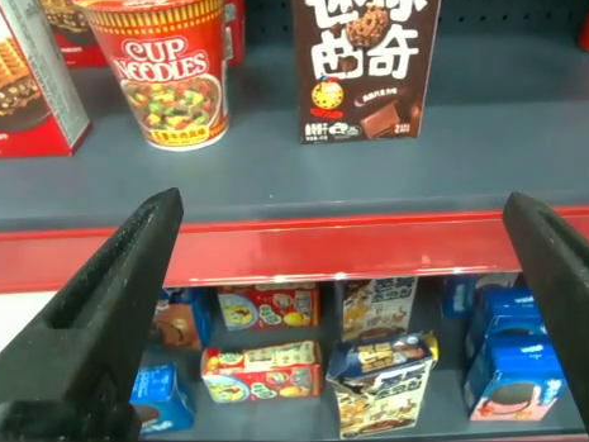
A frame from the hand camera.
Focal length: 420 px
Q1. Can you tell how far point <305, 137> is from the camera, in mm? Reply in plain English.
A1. It's roughly 308 mm from the lens.

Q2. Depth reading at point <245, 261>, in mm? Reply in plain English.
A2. I'd say 262 mm.

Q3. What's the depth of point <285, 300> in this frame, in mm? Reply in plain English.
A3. 615 mm from the camera.

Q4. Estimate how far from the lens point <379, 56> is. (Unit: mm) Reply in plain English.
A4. Roughly 270 mm from the viewpoint.

